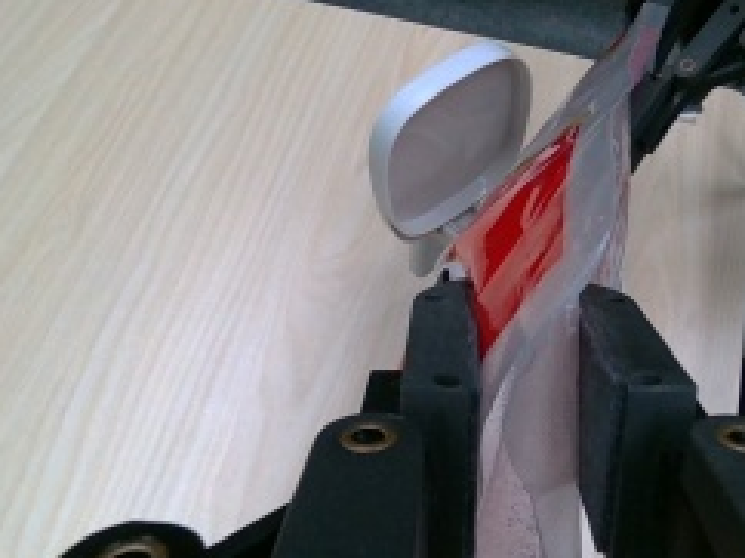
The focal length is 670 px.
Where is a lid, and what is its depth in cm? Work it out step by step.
Pixel: (451, 140)
Edges: (383, 210), (515, 60)
Span in the image = √((515 − 383)² + (210 − 60)²) = 200 px
Real span ≈ 7.6 cm
Distance = focal length × real span ÷ span in the image = 670 × 7.6 ÷ 200 = 25.5 cm
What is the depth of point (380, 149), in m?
0.238
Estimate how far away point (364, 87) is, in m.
0.469
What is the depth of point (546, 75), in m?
0.475
